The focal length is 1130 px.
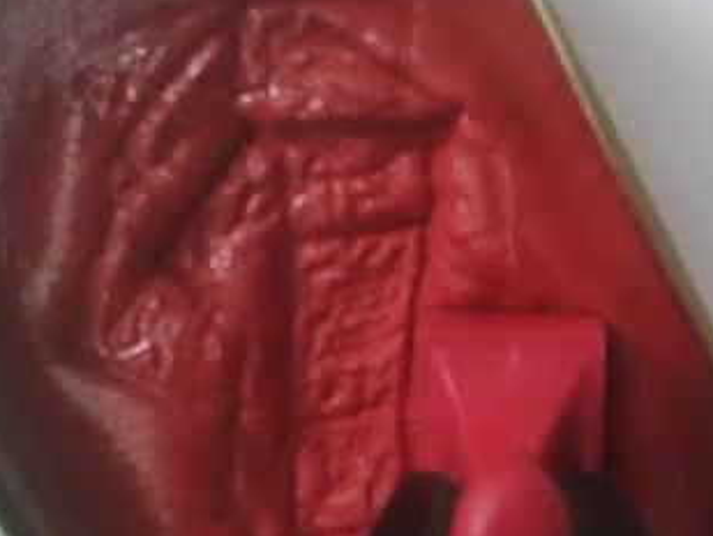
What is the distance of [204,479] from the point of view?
14.0cm

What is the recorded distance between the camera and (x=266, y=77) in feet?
0.448

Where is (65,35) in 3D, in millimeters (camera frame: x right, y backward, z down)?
(-33, -140, -27)

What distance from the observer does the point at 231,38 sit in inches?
5.41

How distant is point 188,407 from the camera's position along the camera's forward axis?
140mm

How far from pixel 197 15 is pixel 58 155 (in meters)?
0.023

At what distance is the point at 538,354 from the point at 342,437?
1.33 inches

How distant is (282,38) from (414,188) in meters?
0.023

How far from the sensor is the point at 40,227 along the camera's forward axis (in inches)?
5.58

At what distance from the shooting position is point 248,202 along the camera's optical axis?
0.138 metres

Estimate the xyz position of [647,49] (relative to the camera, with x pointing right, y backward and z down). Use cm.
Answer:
(3.9, -14.9, -2.9)

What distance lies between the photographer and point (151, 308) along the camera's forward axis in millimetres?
141

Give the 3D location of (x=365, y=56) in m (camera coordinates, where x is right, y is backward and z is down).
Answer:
(0.001, -0.135, -0.025)

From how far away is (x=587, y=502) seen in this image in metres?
0.110

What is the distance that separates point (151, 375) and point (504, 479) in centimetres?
5.5

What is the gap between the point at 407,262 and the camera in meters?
0.136

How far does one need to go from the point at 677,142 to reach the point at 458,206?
1.41 inches

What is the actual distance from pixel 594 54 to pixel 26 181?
0.073 meters
